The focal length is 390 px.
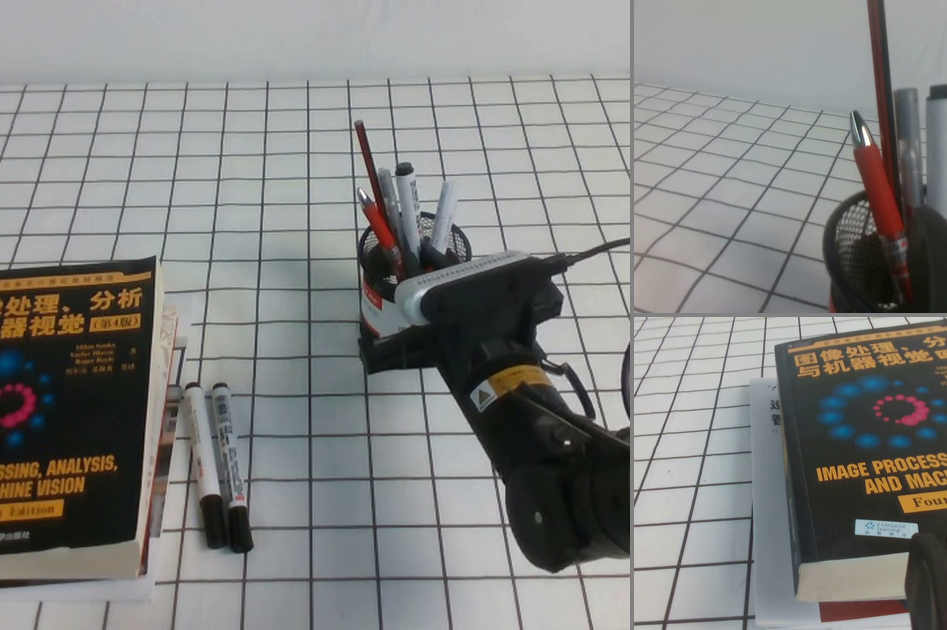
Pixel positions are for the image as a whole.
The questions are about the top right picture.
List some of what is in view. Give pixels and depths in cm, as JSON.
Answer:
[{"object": "red pen", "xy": [879, 196], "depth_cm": 16.9}]

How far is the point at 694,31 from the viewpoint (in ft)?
1.900

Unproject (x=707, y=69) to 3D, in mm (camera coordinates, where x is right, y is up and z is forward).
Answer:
(-124, 131, 601)

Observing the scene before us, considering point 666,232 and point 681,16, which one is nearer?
point 666,232

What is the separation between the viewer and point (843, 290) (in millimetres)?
133

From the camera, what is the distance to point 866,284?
17.4 cm

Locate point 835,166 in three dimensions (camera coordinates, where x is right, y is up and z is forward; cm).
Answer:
(4.8, -1.1, 41.7)

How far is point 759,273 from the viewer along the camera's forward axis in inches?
10.87

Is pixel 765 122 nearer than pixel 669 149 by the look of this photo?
No

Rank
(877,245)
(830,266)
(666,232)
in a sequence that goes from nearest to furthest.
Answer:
1. (830,266)
2. (877,245)
3. (666,232)

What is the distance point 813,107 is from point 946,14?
8.14 inches

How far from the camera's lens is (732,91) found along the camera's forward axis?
1.982 ft

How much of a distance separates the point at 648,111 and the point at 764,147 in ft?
0.649

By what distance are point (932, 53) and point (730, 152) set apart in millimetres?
268

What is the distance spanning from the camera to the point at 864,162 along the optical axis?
0.170 metres

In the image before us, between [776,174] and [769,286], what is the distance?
0.153 m

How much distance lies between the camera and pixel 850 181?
39.0 centimetres

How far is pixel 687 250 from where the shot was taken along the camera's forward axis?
11.70 inches
